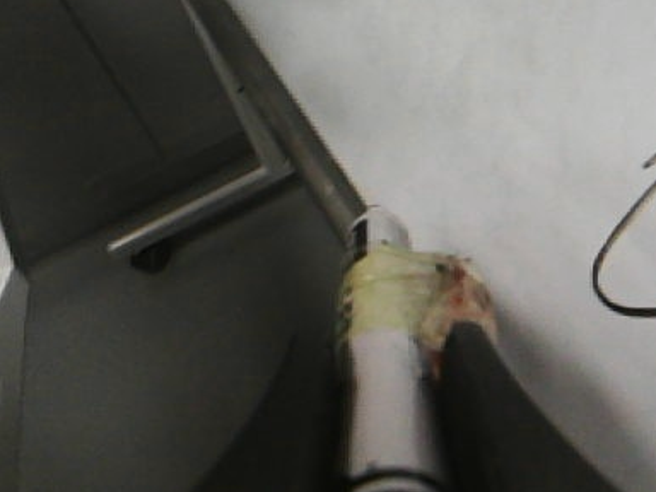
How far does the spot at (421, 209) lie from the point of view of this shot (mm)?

Approximately 306 mm.

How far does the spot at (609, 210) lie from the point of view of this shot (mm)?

Approximately 239 mm.

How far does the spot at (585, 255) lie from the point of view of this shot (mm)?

Approximately 247 mm.

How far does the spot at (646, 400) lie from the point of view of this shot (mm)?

Approximately 232 mm.

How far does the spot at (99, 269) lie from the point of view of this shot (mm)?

Approximately 1450 mm.

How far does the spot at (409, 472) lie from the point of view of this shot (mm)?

Approximately 88 mm.

